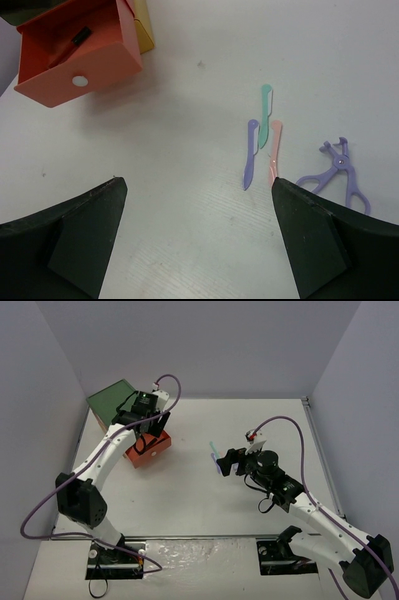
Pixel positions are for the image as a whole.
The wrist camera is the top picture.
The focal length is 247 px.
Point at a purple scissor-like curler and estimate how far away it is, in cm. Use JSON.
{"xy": [341, 162], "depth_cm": 29.6}
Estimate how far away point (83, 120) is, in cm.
47.7
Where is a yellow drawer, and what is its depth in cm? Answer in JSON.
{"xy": [143, 25], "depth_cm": 44.6}
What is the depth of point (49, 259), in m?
0.075
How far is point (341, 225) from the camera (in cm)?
7.6
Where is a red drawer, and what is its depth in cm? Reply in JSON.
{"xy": [78, 59], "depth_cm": 33.4}
